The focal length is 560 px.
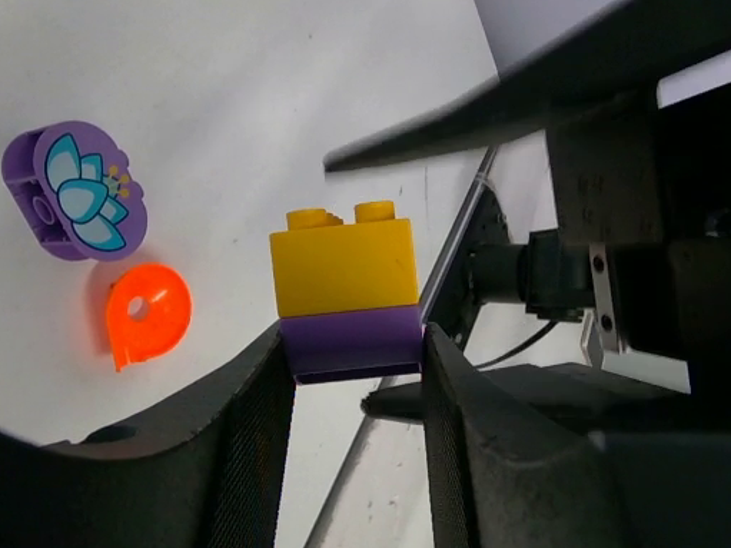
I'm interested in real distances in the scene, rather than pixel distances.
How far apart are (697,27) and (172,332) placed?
26.4 cm

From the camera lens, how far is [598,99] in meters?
0.12

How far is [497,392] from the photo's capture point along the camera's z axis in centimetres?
9.5

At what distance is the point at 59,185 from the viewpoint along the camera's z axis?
0.23m

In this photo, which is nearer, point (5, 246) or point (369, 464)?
point (5, 246)

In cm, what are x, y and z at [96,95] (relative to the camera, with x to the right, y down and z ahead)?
(-13.2, -8.8, 27.6)

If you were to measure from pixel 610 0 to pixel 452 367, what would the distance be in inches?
25.22

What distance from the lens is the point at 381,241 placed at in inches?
4.80

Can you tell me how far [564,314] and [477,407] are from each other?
1.475 feet

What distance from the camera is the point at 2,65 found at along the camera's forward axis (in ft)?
0.79

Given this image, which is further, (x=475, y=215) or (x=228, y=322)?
(x=475, y=215)

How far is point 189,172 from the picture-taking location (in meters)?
0.32

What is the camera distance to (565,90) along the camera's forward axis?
0.375 ft

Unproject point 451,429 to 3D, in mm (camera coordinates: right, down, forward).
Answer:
(12, 22, 80)

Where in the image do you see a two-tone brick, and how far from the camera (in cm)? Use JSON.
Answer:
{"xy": [346, 266], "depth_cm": 12.3}

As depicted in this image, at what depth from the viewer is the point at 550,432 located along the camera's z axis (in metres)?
0.08

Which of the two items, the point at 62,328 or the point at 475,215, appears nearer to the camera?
the point at 62,328

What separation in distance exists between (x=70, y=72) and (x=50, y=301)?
4.28 inches
